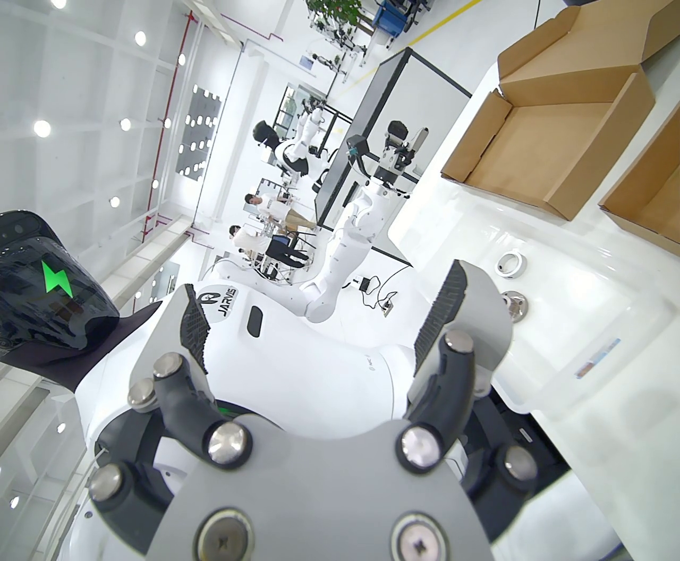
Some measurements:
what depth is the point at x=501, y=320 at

Roughly 0.08 m.

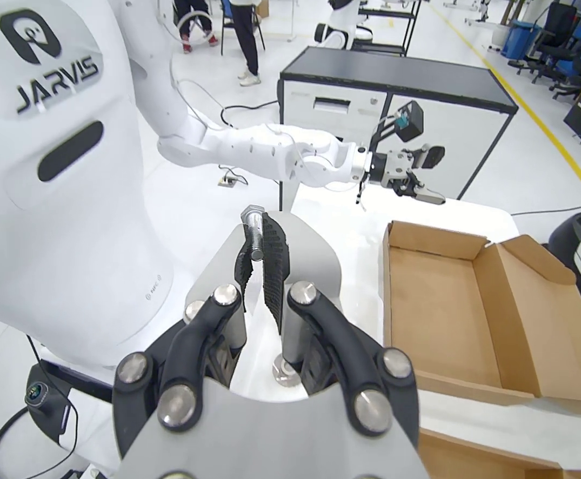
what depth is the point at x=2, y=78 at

Roughly 0.13 m.

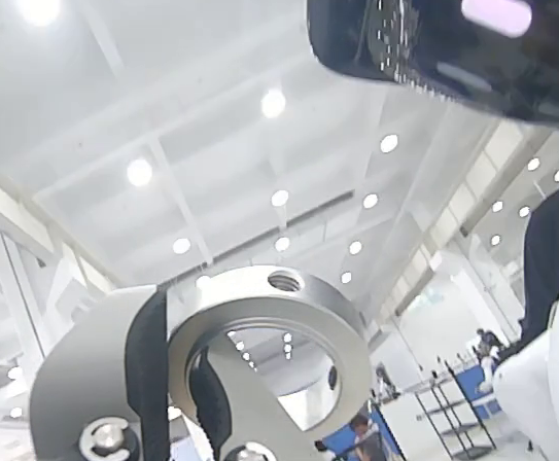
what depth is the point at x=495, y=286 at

Roughly 8.22 m.

